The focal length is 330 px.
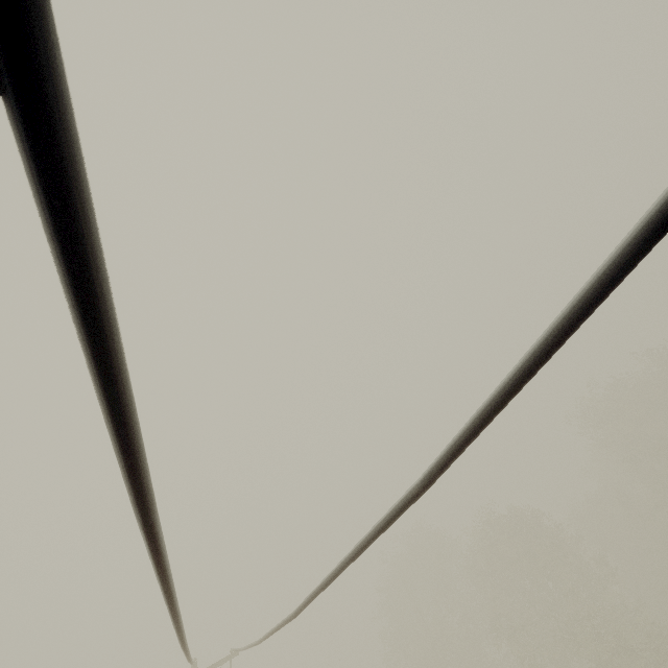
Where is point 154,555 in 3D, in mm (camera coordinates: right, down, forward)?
(-836, 1036, 1560)

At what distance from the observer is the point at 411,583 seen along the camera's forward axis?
31844mm

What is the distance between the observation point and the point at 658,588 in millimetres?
32625

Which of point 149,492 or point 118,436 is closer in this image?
point 118,436

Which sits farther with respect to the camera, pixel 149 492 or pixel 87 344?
pixel 149 492

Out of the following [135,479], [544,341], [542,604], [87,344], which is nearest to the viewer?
[87,344]

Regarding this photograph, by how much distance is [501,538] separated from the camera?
26641 millimetres

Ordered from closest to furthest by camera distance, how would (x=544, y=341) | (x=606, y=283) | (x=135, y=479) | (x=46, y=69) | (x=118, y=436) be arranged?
(x=46, y=69)
(x=118, y=436)
(x=606, y=283)
(x=135, y=479)
(x=544, y=341)

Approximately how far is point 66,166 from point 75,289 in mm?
217

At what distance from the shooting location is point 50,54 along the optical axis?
0.42m

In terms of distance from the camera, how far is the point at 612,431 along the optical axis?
30.4m

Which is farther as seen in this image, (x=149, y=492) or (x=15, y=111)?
(x=149, y=492)

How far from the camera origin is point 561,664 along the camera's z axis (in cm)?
2562
